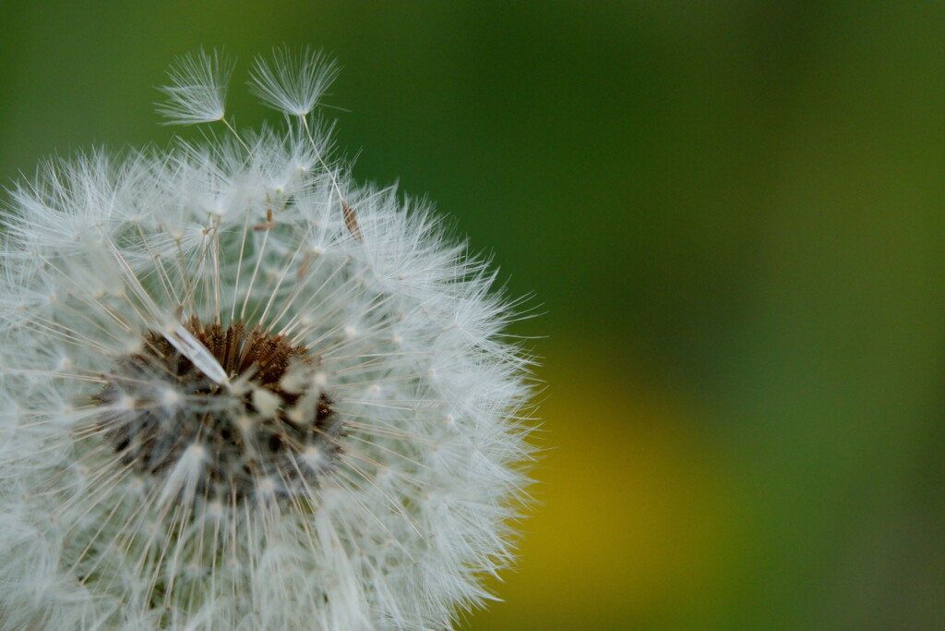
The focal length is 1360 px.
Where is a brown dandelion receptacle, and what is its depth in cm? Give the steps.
Position in the image: (223, 417)
Endpoints: (99, 394), (340, 430)
Span in pixels = sqrt((340 - 99)^2 + (430 - 394)^2) = 244 px
Actual span: about 1.7 cm
Depth = focal length * actual span / span in pixels = 1360 * 1.7 / 244 = 9.5 cm
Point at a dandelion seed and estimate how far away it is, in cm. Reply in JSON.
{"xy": [197, 89], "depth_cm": 10.8}
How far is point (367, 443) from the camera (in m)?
0.102
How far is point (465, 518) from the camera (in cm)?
10.3
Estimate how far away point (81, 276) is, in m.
0.099
